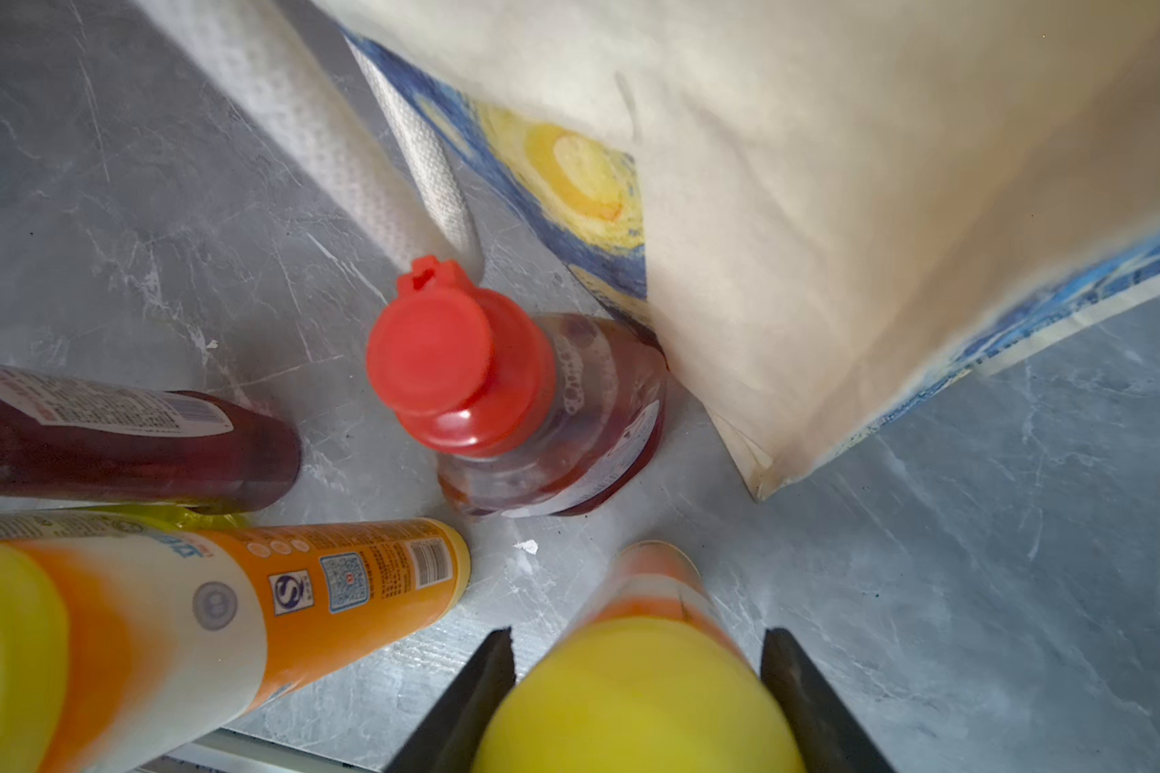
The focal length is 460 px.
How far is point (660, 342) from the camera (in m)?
0.17
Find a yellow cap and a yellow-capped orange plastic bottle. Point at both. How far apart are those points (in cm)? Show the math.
Yellow cap: at (637, 756), depth ≈ 6.2 cm
Yellow-capped orange plastic bottle: at (160, 626), depth ≈ 10.2 cm
Difference in the image plane ≈ 10.7 cm
Depth difference = 10.2 − 6.2 = 4.0 cm
Straight-line distance = √(difference in the image plane² + depth difference²) = √(10.7² + 4.0²) = 11.4 cm
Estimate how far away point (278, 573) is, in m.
0.14
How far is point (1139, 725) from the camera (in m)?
0.23
